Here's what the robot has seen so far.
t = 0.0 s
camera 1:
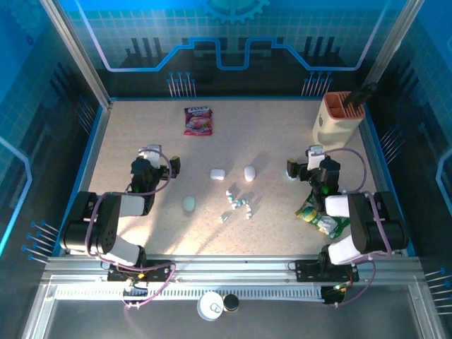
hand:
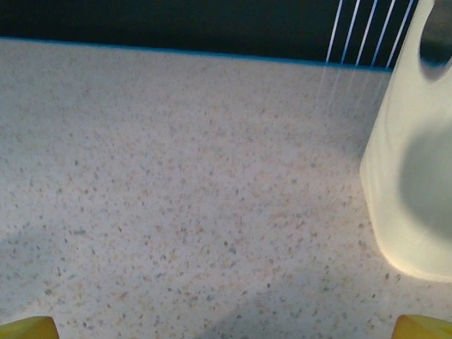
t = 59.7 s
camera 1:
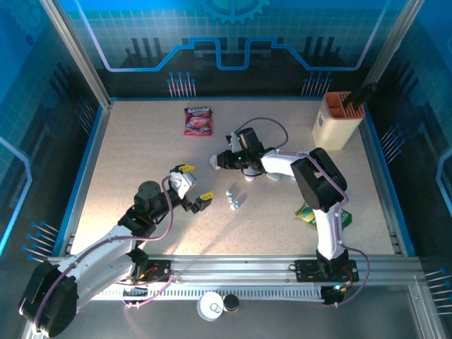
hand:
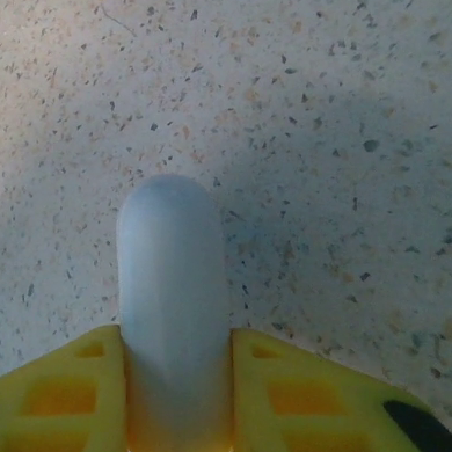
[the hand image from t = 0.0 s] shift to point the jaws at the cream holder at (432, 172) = Right by 10 centimetres, up by 2 centimetres
